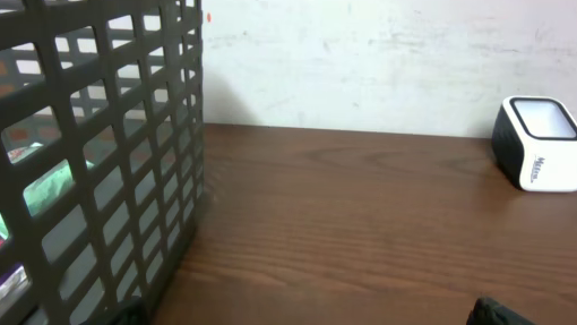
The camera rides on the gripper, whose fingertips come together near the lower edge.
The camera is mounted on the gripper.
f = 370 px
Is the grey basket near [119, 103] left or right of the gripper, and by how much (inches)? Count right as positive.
-3.7
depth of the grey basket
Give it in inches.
7.3
